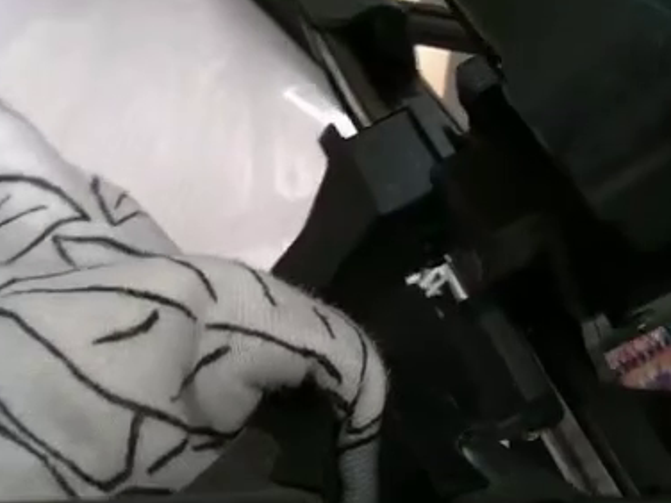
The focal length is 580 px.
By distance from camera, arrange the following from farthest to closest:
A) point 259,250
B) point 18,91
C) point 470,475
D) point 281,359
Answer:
1. point 259,250
2. point 18,91
3. point 281,359
4. point 470,475

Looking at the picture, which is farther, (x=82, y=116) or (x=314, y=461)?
(x=82, y=116)

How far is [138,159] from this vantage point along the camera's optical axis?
0.285m

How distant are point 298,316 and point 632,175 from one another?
0.061m

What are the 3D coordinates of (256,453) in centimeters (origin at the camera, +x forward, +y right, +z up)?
(6.6, -0.9, -2.4)

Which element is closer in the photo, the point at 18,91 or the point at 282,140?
the point at 18,91

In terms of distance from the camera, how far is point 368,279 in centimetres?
12.4

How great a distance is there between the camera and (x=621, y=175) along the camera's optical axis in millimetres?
101

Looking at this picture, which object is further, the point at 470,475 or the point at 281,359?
the point at 281,359

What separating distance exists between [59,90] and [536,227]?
231mm

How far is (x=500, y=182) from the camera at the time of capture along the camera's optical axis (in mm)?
111

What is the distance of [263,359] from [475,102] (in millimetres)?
65

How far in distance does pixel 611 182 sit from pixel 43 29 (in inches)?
9.89

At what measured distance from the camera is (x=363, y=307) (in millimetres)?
128

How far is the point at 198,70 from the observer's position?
0.324 m

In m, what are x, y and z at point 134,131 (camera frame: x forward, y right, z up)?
(0.285, -0.101, 0.060)

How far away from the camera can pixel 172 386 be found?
3.56 inches

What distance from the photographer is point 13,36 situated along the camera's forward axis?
0.244 metres

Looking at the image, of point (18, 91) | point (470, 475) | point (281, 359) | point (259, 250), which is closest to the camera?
point (470, 475)

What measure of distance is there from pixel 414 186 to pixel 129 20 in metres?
0.235

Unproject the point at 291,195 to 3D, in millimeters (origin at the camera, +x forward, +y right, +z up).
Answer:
(368, -29, 35)

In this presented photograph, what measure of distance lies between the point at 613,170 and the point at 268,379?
0.221 ft

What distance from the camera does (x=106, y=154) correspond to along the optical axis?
0.891 feet
